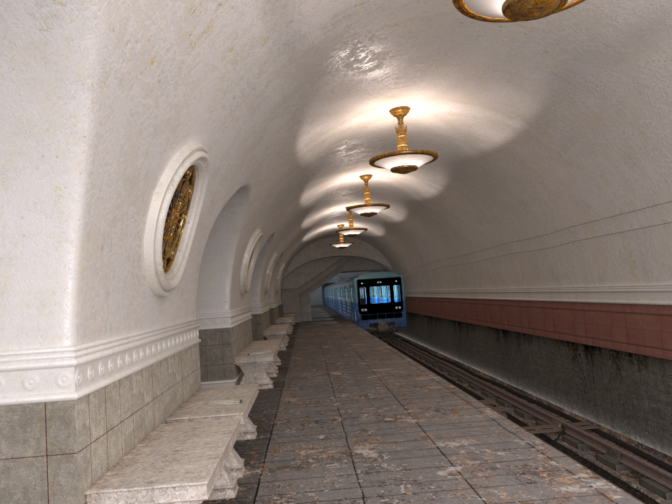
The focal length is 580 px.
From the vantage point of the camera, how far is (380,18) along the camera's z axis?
5.39 metres

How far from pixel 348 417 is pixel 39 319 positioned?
4.26m

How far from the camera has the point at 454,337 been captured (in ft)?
59.4

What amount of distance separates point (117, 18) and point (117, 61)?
0.77ft

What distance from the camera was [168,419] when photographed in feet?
15.0

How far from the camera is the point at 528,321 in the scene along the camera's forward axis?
11680mm

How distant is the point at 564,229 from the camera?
31.0 feet

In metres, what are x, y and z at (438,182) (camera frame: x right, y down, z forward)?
(2.23, -1.52, 12.65)

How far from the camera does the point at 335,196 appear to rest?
1554 centimetres

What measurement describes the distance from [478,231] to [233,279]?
658 centimetres

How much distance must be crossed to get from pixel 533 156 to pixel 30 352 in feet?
25.2

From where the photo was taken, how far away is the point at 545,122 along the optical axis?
768 cm

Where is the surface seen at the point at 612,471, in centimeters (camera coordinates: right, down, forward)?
(341, 271, 717)

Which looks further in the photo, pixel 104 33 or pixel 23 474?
pixel 23 474

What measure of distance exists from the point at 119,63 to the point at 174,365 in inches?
115

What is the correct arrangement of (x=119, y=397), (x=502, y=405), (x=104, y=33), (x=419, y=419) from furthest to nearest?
(x=502, y=405)
(x=419, y=419)
(x=119, y=397)
(x=104, y=33)

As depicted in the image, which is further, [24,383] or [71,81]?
[24,383]

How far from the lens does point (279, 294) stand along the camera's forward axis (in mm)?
26802

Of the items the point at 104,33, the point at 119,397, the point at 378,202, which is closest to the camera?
the point at 104,33

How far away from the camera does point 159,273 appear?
423 centimetres

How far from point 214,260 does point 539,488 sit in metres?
6.03

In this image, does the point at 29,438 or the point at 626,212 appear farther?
the point at 626,212

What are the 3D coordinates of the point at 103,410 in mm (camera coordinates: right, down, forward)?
(-1293, 881, 3235)
